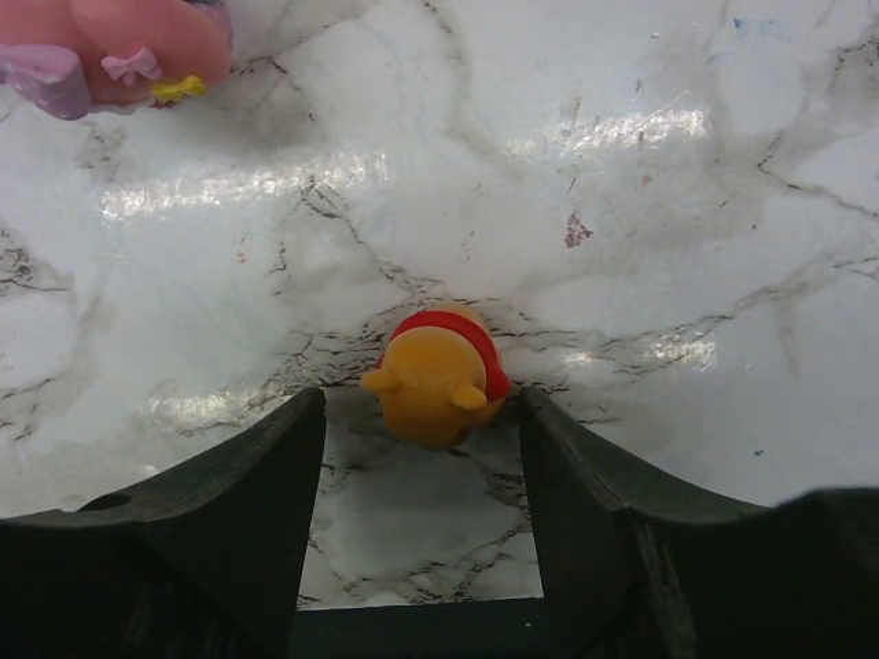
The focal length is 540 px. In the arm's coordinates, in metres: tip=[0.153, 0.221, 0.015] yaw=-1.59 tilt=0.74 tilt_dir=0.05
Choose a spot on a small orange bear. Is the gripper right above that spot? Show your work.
Small orange bear: at (441, 385)
Spot straight below the gripper: (421, 403)
Gap right in the image ≈ 0.009 m
Gap up in the image ≈ 0.013 m
Image right, in the arm's axes = (cos(yaw), sin(yaw)) = (cos(-1.59), sin(-1.59)) = (-0.019, -1.000)
Image up, in the arm's axes = (-sin(yaw), cos(yaw)) = (1.000, -0.019)
Move = gap right × image right + gap up × image up = 0.009 × (-0.019, -1.000) + 0.013 × (1.000, -0.019) = (0.013, -0.009) m
Goal = tip + move = (0.153, 0.221) + (0.013, -0.009) = (0.166, 0.212) m
Distance to move = √(0.013² + (-0.009)²) = 0.016 m
Lined up (within 0.02 m)? 0.016 < 0.02, so yes
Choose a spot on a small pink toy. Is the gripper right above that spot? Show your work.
Small pink toy: at (77, 58)
Spot straight below the gripper: (421, 403)
Gap right in the image ≈ -0.052 m
Gap up in the image ≈ 0.075 m
Image right, in the arm's axes = (cos(yaw), sin(yaw)) = (cos(-1.59), sin(-1.59)) = (-0.019, -1.000)
Image up, in the arm's axes = (-sin(yaw), cos(yaw)) = (1.000, -0.019)
Move = gap right × image right + gap up × image up = -0.052 × (-0.019, -1.000) + 0.075 × (1.000, -0.019) = (0.076, 0.051) m
Goal = tip + move = (0.153, 0.221) + (0.076, 0.051) = (0.229, 0.272) m
Distance to move = √(0.076² + 0.051²) = 0.092 m
Lined up (within 0.02 m)? 0.092 ≥ 0.02, so no
